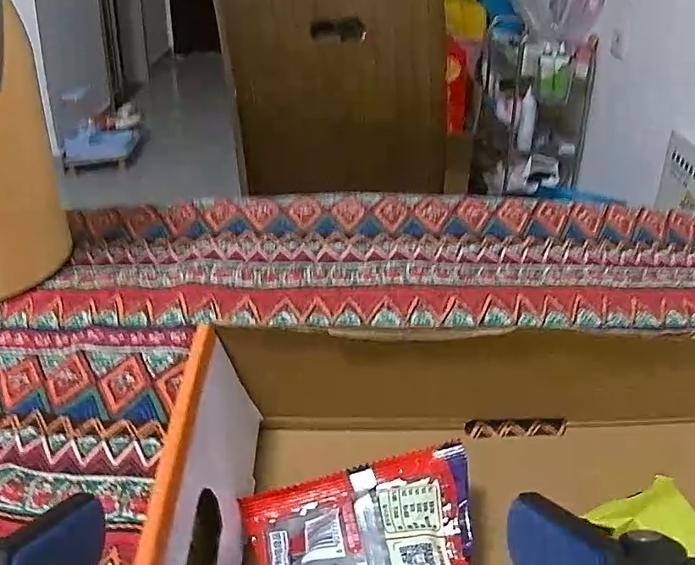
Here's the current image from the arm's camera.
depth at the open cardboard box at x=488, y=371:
12.2 in.
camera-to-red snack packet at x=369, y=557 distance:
9.0 in.
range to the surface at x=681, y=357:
12.1 in.
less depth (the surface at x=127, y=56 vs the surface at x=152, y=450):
The surface at x=152, y=450.
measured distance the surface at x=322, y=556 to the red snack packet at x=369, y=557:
0.7 in.
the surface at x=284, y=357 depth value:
12.0 in.
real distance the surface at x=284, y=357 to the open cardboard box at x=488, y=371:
4.0 in.
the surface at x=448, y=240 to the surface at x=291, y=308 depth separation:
3.3 in.
